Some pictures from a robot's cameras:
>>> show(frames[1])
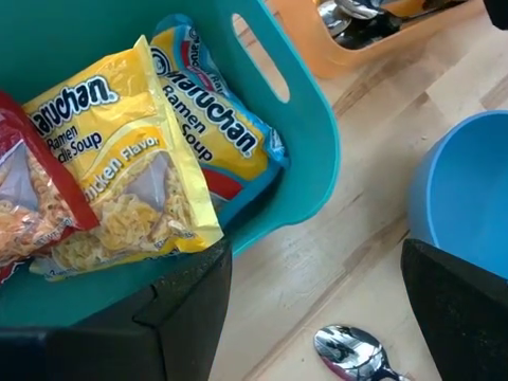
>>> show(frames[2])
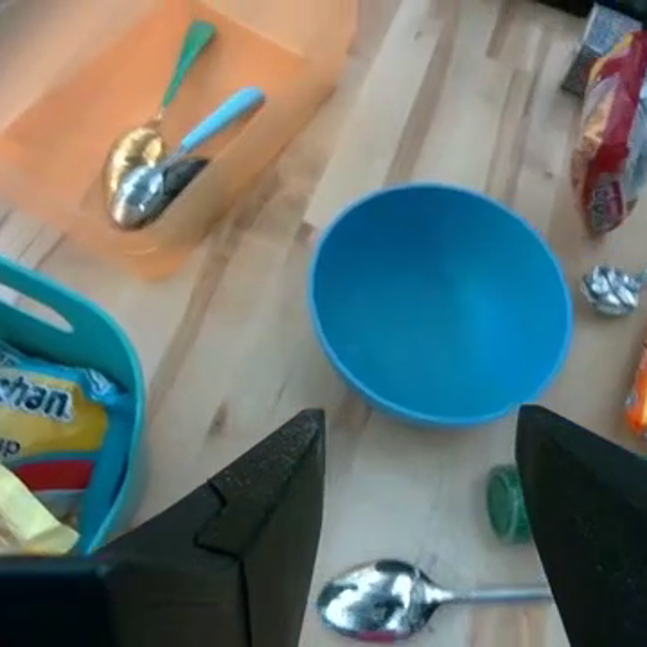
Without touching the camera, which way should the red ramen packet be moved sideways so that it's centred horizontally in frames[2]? left
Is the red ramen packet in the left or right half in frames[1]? left
